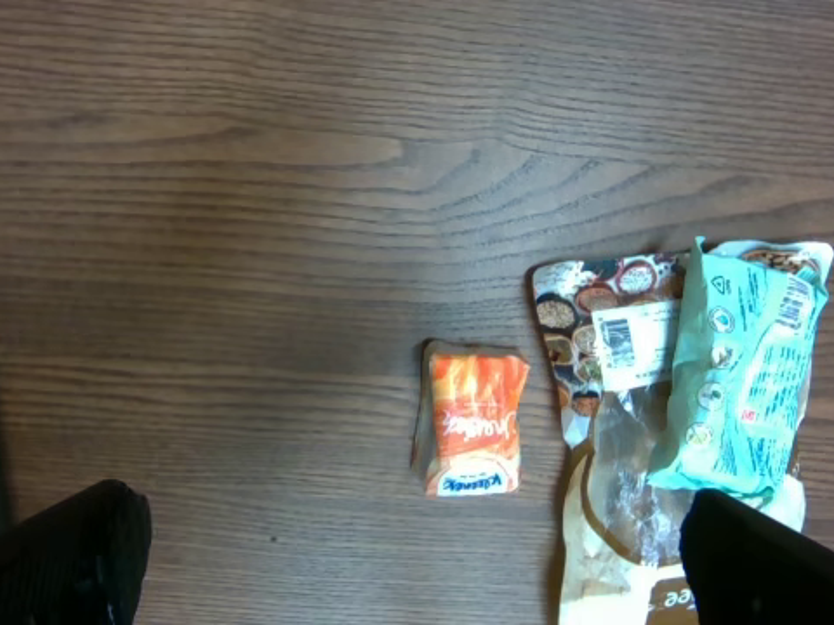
[INFO] the teal snack bag at 753,294 lateral offset from jaws: 6 in to the right
[INFO] camera depth of the teal snack bag at 753,294: 10 in
[INFO] required lateral move for the orange packet: right
[INFO] end effector to the orange packet axial: 6 in
